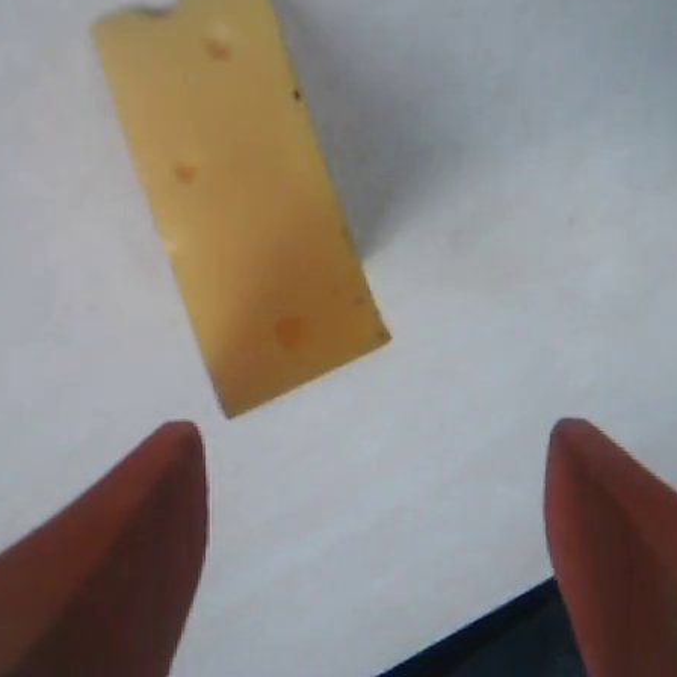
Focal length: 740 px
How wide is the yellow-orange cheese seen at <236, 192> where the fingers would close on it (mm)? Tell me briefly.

I'd estimate 30mm.

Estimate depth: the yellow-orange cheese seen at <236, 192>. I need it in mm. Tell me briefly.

It's roughly 125mm from the lens.

